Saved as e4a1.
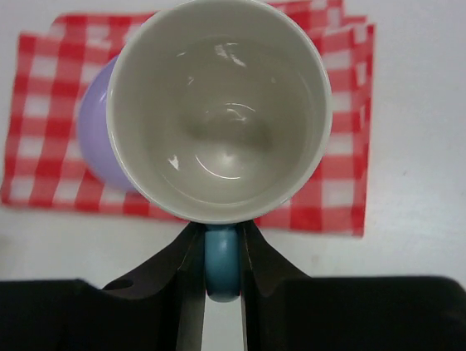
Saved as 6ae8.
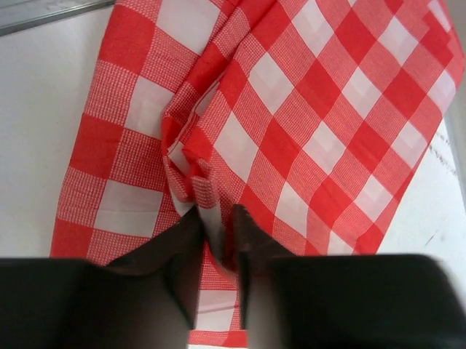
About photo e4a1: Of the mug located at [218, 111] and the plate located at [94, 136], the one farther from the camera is the plate.
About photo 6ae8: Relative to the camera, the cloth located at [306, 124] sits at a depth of 20.3 cm.
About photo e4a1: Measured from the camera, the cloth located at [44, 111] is 43.0 cm away.
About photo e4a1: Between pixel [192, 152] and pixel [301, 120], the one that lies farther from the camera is pixel [192, 152].
